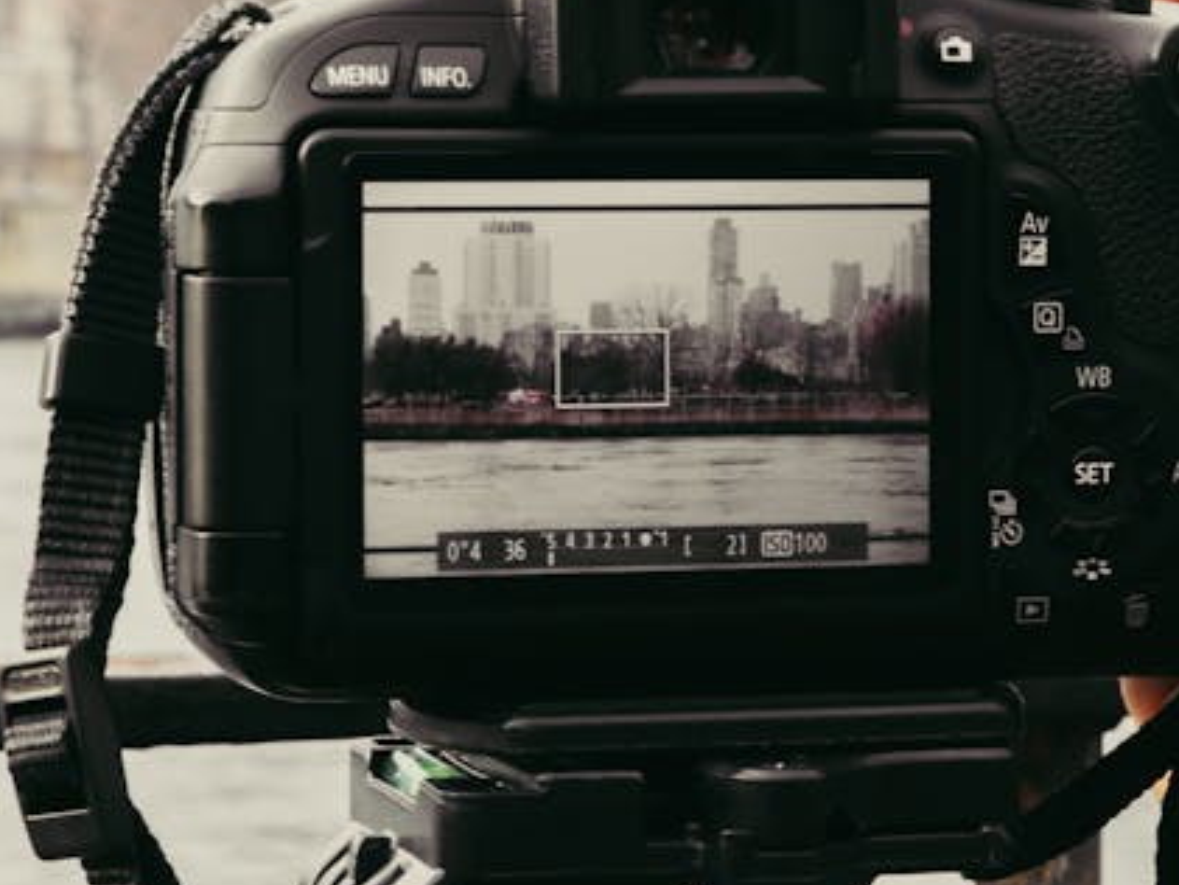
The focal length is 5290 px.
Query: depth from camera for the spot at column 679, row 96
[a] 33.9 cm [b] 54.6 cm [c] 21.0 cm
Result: b
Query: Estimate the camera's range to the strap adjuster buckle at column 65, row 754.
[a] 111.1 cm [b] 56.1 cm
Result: b
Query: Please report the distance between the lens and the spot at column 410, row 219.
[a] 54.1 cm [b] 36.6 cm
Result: a
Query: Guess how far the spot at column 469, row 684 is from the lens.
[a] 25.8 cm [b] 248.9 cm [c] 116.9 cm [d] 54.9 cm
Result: d
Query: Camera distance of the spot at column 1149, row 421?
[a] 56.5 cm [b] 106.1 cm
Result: a
